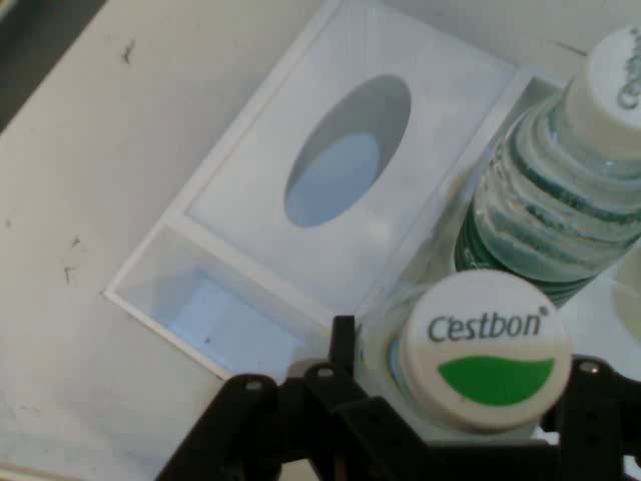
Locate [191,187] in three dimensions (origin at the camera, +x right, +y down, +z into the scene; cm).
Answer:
(-6.1, -2.4, 28.4)

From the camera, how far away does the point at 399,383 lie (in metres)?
0.143

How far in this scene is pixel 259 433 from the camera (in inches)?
5.05

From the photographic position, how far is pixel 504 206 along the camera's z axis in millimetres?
214

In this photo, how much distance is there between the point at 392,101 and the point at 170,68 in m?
0.169

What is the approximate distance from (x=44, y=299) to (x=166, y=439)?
0.368 feet

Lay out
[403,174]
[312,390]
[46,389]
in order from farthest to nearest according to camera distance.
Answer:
[46,389]
[403,174]
[312,390]

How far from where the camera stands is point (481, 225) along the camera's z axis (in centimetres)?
23.8

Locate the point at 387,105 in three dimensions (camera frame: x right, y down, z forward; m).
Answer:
(0.034, -0.070, 0.315)

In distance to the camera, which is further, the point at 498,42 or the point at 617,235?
the point at 498,42

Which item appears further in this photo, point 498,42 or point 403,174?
point 498,42

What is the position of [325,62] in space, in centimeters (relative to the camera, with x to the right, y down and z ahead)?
(0.2, -8.8, 30.0)

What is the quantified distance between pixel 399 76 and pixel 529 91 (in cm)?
6.1

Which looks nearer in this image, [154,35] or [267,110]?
[267,110]

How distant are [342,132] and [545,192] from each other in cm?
17.3

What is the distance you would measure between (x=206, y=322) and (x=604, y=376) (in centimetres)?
23.9

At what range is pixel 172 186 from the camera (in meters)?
0.373

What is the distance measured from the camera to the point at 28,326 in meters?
0.354

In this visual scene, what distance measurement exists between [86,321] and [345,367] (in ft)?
0.814

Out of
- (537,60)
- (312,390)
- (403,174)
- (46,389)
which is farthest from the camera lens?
(537,60)

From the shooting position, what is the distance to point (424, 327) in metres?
0.138

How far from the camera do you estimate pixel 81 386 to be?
34.0cm

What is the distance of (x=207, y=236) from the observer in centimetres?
27.4
